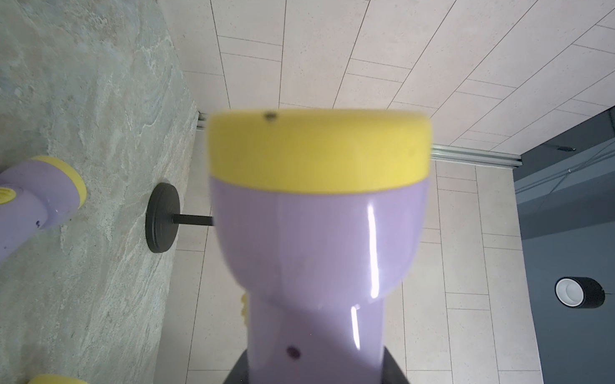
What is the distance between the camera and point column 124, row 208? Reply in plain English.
Depth: 376 mm.

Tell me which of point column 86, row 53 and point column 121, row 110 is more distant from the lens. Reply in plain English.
Probably point column 121, row 110.

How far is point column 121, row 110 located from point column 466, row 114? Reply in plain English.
It comes to 709 mm.

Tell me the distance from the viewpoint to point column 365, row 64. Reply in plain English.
It's about 558 mm away.

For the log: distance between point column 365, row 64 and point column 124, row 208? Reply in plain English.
roughly 474 mm

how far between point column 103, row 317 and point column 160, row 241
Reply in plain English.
Around 140 mm, point to point.

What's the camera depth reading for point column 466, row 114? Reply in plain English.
683 mm or so.

